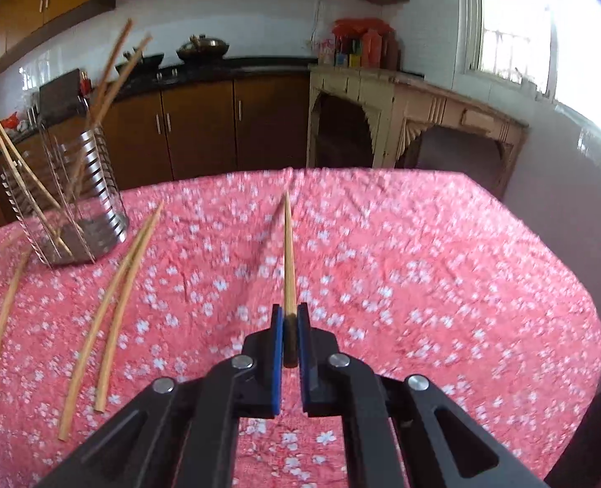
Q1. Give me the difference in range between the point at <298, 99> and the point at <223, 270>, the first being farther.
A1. ~99.2 centimeters.

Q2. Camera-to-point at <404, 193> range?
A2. ~36.8 centimeters.

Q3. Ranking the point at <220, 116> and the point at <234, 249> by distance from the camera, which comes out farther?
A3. The point at <220, 116>.

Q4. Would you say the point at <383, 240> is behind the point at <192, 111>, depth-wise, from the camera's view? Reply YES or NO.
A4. NO.

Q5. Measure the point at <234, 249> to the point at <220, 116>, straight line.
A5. ~117.7 centimeters.

